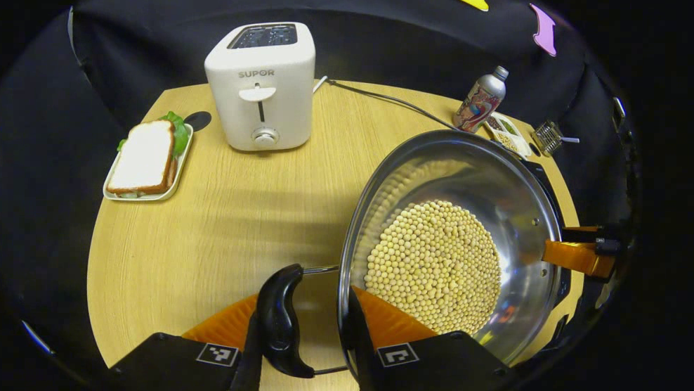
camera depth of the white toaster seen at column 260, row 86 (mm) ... 188
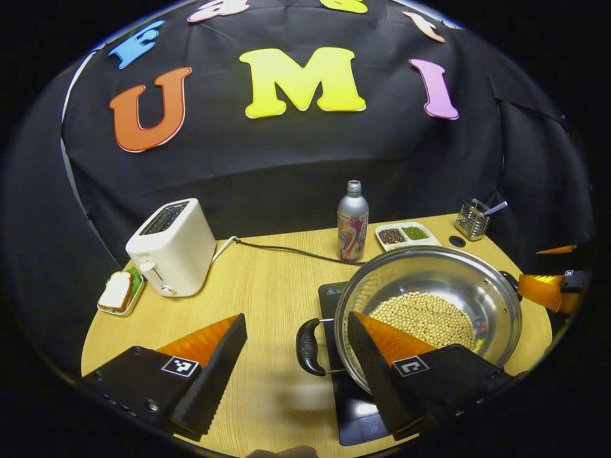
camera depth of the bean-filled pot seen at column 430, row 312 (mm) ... 234
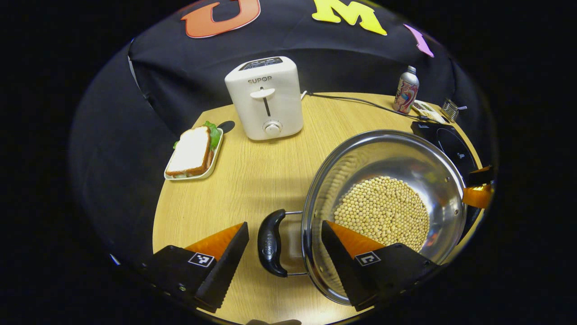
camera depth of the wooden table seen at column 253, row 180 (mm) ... 231
